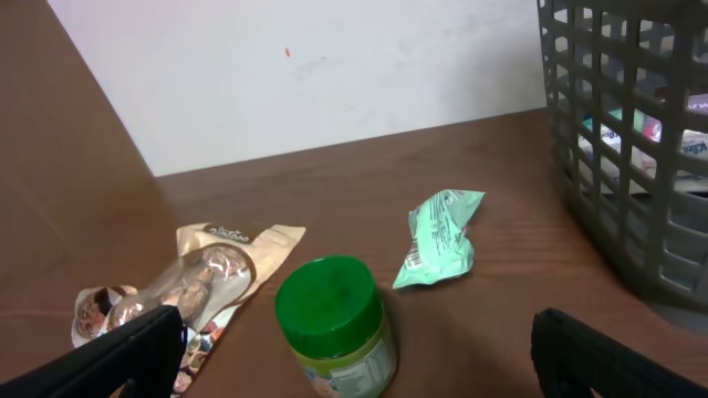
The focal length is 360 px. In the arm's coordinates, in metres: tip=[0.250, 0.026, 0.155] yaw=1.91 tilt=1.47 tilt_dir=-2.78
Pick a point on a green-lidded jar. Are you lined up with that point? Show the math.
Green-lidded jar: at (330, 313)
Where the gripper would land, going straight down: below the picture
Gap right in the picture ≈ -0.035 m
Gap up in the picture ≈ 0.083 m
Picture right, in the arm's axes = (cos(yaw), sin(yaw)) = (cos(1.91), sin(1.91)) = (-0.333, 0.943)
Picture up, in the arm's axes = (-sin(yaw), cos(yaw)) = (-0.943, -0.333)
Move = gap right × picture right + gap up × picture up = -0.035 × (-0.333, 0.943) + 0.083 × (-0.943, -0.333) = (-0.067, -0.061) m
Target = tip + move = (0.250, 0.026) + (-0.067, -0.061) = (0.183, -0.035) m
Distance to move = √((-0.067)² + (-0.061)²) = 0.091 m
Lined up (within 0.02 m)? 0.091 ≥ 0.02, so no
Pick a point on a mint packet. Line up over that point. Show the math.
Mint packet: at (440, 253)
Where the gripper would land, going straight down: below the picture
Gap right in the picture ≈ 0.042 m
Gap up in the picture ≈ 0.163 m
Picture right, in the arm's axes = (cos(yaw), sin(yaw)) = (cos(1.91), sin(1.91)) = (-0.333, 0.943)
Picture up, in the arm's axes = (-sin(yaw), cos(yaw)) = (-0.943, -0.333)
Move = gap right × picture right + gap up × picture up = 0.042 × (-0.333, 0.943) + 0.163 × (-0.943, -0.333) = (-0.168, -0.015) m
Target = tip + move = (0.250, 0.026) + (-0.168, -0.015) = (0.082, 0.011) m
Distance to move = √((-0.168)² + (-0.015)²) = 0.169 m
Already lined up (within 0.02 m)? 0.169 ≥ 0.02, so no
